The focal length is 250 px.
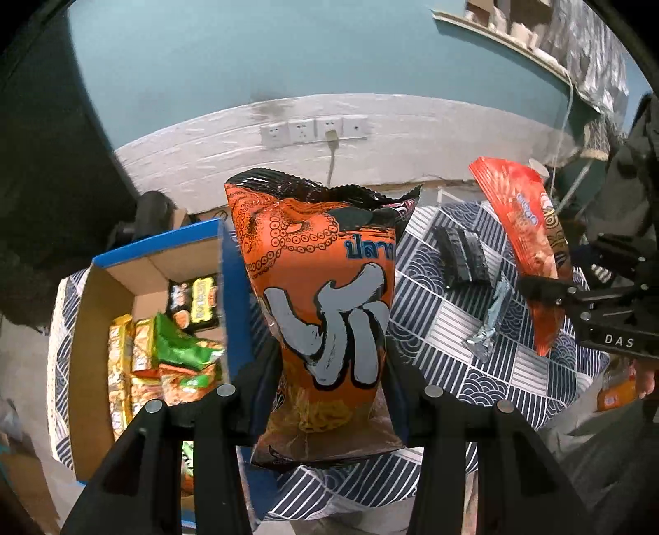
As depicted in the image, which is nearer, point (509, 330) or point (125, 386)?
point (125, 386)

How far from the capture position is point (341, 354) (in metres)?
0.088

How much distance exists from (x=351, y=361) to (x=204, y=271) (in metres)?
0.267

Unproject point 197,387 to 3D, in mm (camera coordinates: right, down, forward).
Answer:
(-115, 97, 188)

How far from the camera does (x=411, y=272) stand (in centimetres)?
32.7

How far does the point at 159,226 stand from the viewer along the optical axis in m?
0.624

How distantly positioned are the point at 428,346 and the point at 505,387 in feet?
0.409

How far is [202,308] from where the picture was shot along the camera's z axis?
0.273 meters

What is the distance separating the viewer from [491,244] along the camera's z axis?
355 millimetres

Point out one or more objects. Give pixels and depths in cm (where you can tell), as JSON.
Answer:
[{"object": "red bag", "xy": [523, 230]}, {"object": "silver wrapper", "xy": [489, 324], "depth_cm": 27.5}, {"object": "black packet", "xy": [461, 255], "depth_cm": 31.7}, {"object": "open blue cardboard box", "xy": [123, 268], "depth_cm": 25.4}, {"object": "blue-and-white patterned tablecloth", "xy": [445, 321], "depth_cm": 29.4}]

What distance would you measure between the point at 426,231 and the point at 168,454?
382 millimetres

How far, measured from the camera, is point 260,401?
7.5 centimetres

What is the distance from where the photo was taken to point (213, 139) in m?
0.591

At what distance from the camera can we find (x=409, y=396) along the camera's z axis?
0.247 ft

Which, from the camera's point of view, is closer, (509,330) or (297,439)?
(297,439)

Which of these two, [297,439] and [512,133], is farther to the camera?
[512,133]

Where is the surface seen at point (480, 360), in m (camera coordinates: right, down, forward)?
(0.191, 0.105, 0.265)

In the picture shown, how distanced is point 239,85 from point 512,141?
100.4cm
